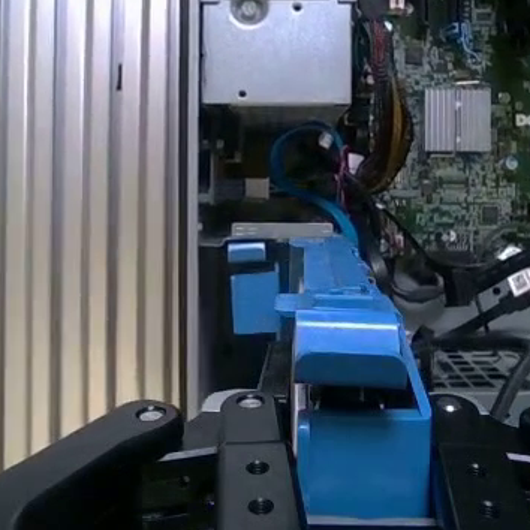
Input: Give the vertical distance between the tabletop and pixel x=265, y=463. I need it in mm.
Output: Measured up from the tabletop, pixel x=265, y=463 is at 317 millimetres.
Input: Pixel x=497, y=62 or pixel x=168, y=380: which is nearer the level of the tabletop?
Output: The one that's lower is pixel x=168, y=380.
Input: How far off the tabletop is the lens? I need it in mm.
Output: The lens's height over the tabletop is 409 millimetres.
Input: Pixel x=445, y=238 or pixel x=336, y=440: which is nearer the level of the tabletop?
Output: The one that's lower is pixel x=445, y=238.
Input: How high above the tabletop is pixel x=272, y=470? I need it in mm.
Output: Measured up from the tabletop, pixel x=272, y=470 is at 319 millimetres.
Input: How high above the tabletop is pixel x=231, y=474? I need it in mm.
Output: Relative to the tabletop, the height of pixel x=231, y=474 is 320 millimetres.
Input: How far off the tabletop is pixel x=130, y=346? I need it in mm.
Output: Relative to the tabletop, the height of pixel x=130, y=346 is 0 millimetres.
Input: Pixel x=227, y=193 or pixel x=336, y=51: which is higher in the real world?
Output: Of pixel x=227, y=193 and pixel x=336, y=51, pixel x=336, y=51 is higher.
